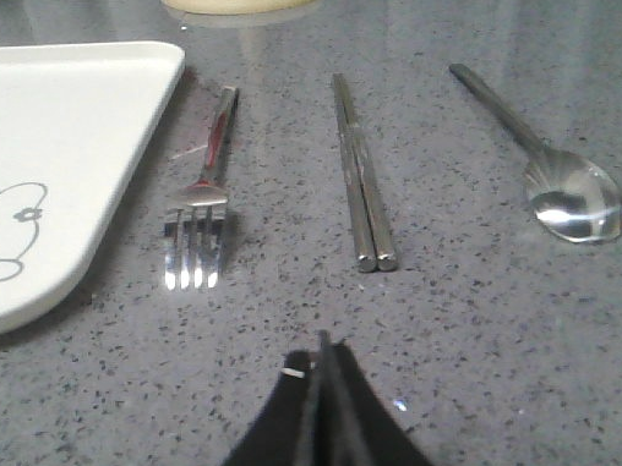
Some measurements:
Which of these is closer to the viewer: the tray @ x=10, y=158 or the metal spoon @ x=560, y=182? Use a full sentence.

Between the tray @ x=10, y=158 and the metal spoon @ x=560, y=182, the one that comes first in depth is the metal spoon.

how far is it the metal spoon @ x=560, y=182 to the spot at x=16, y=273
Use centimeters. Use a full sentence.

The metal spoon @ x=560, y=182 and the spot at x=16, y=273 sit about 21.7 cm from each other.

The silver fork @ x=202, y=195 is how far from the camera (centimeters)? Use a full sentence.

The z-distance from the camera to the silver fork @ x=202, y=195 is 24.1 cm.

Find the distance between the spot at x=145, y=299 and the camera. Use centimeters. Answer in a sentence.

The distance between the camera and the spot at x=145, y=299 comes out to 21.1 cm.

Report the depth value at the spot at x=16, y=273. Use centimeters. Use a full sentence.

Looking through the camera, the spot at x=16, y=273 is about 22.4 cm away.

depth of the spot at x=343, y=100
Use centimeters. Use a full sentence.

Seen from the camera, the spot at x=343, y=100 lies at a depth of 33.7 cm.

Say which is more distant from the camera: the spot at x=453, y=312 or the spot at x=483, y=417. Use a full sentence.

Ranking the spot at x=453, y=312 and the spot at x=483, y=417 by depth, the farther comes out as the spot at x=453, y=312.

